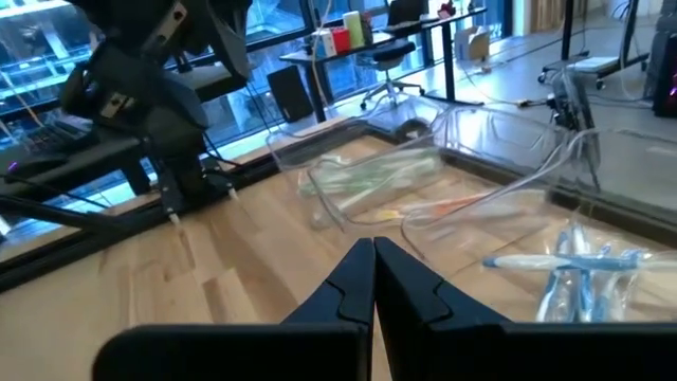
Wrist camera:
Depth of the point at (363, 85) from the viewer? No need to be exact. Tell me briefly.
378 cm.
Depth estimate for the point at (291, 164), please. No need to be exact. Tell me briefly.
Roughly 69 cm from the viewpoint.
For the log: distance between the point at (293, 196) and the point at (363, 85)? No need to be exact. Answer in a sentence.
That's roughly 341 cm.
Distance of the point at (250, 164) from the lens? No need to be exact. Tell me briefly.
Close to 70 cm.
